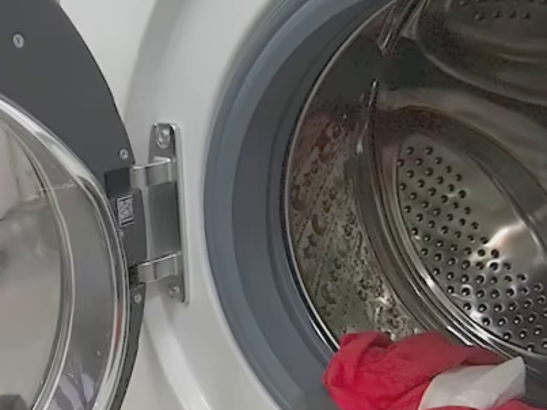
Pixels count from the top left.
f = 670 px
* **the spot at (273, 173) depth value:** 53.6 cm.
* **the spot at (479, 91) distance to camera:** 75.4 cm.
* **line length the spot at (361, 317) to the spot at (273, 173):** 28.2 cm.
